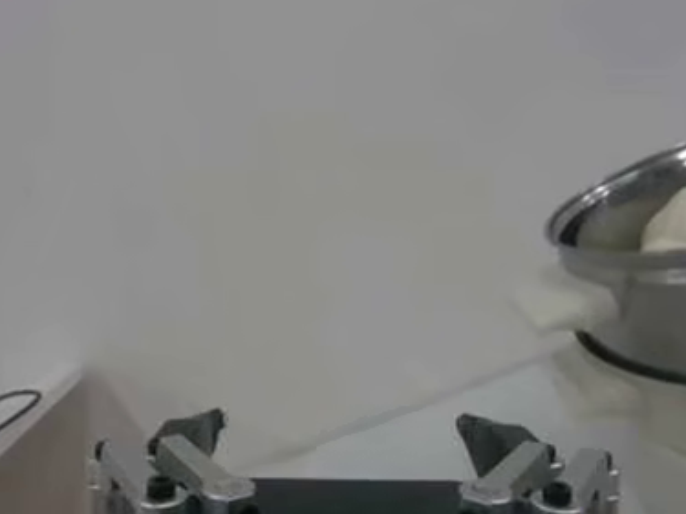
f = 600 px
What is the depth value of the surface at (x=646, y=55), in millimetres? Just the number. 647
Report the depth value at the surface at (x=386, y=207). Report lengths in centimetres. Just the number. 68.0
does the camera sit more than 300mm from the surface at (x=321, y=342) yes
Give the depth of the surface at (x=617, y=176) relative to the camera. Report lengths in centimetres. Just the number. 47.8
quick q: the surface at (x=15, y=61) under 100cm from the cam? yes
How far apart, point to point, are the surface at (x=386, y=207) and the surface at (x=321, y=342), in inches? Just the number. 6.9
